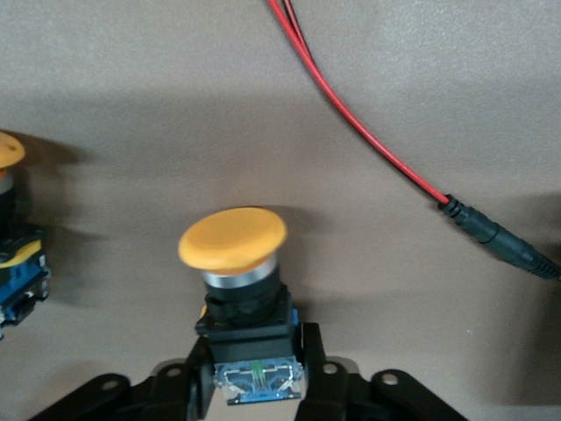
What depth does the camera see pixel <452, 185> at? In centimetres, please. 13.6 centimetres
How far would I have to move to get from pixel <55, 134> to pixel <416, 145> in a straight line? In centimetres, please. 14.1 centimetres
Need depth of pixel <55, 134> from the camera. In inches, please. 5.2 inches
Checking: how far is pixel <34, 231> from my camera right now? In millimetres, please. 139 millimetres
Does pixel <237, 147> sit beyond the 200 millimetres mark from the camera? nope
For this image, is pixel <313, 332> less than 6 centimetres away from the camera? nope
